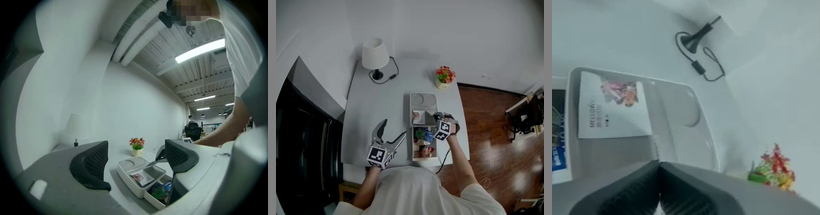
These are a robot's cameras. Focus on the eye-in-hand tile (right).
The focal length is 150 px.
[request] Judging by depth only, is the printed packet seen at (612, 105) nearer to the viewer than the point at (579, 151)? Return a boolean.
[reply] false
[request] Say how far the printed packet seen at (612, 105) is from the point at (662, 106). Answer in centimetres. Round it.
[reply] 9 centimetres
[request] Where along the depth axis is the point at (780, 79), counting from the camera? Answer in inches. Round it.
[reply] 25 inches
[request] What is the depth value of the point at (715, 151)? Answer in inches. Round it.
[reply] 12 inches
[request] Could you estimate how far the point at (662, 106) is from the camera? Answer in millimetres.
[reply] 240 millimetres
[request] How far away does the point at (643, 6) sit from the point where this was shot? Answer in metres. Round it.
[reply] 0.50 metres
